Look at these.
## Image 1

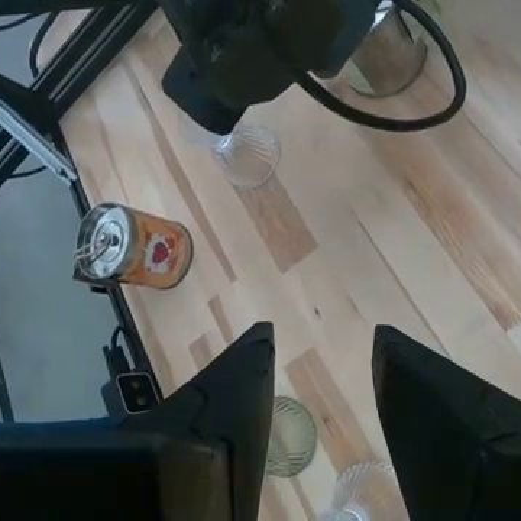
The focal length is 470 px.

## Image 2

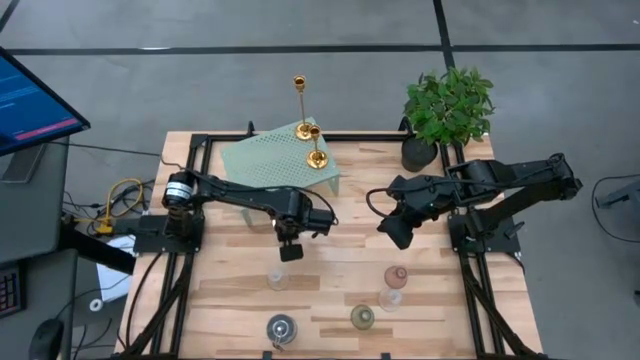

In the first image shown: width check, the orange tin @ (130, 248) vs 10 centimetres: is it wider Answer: no
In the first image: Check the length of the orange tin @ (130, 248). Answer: 11.4 centimetres
